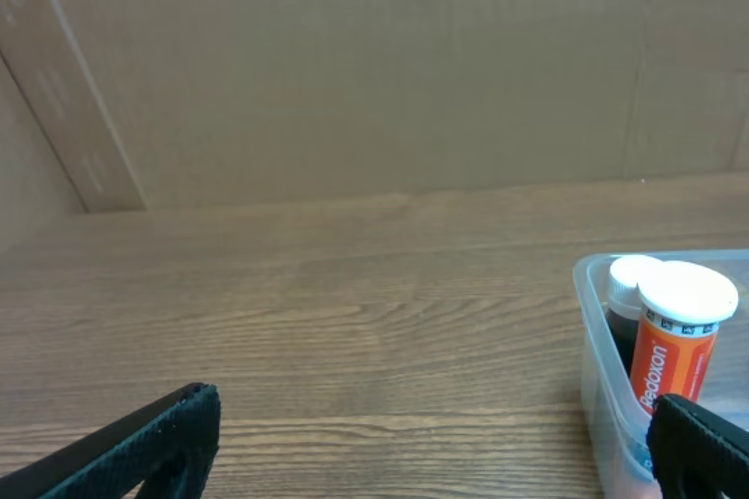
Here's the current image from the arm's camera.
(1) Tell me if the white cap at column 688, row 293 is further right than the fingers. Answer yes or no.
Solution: Yes
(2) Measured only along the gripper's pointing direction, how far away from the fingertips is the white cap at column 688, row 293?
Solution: 7.2 centimetres
